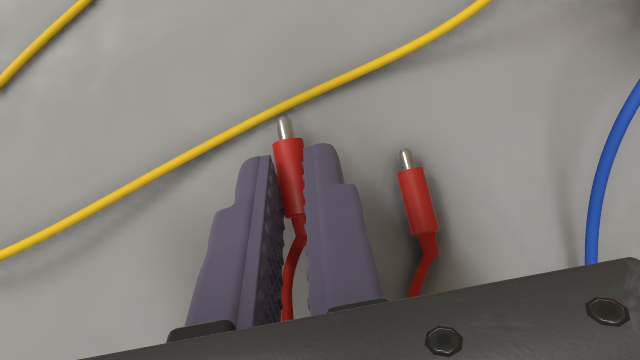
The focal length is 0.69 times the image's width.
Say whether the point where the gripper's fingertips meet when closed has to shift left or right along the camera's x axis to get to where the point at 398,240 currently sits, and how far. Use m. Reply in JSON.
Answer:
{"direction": "right", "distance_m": 0.041}

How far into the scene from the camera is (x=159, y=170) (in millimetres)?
191

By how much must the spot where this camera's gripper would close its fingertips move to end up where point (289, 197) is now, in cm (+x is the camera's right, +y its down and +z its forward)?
(-0.1, 0.7, -0.5)

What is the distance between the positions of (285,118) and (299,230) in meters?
0.039

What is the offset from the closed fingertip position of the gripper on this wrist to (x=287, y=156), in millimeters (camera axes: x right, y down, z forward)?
(-2, -6, -3)

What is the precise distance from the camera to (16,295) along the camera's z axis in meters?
0.196

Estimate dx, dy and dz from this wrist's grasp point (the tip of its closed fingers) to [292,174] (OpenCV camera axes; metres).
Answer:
(0.000, 0.000, -0.005)

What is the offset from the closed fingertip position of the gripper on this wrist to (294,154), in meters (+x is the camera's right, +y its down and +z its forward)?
(0.001, -0.007, -0.003)

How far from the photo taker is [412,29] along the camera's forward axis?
0.650ft

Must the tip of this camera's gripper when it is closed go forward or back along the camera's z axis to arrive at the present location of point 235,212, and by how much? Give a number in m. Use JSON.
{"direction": "back", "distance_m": 0.034}

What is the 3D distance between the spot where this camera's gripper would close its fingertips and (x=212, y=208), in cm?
5.8

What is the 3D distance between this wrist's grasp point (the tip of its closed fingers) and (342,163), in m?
0.044

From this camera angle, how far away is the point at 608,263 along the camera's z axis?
0.207ft

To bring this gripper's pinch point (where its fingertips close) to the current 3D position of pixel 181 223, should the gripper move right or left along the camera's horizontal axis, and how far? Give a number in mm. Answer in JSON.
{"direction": "left", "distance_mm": 51}

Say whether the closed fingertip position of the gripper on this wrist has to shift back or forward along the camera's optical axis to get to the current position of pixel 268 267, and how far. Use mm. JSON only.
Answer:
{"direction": "back", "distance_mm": 47}

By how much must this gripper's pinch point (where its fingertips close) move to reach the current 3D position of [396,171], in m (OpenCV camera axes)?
(0.041, -0.002, 0.037)

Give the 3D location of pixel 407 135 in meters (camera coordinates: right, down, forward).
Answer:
(0.037, -0.019, 0.191)

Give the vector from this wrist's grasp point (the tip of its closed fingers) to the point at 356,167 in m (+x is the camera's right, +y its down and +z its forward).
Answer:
(0.025, -0.004, 0.039)
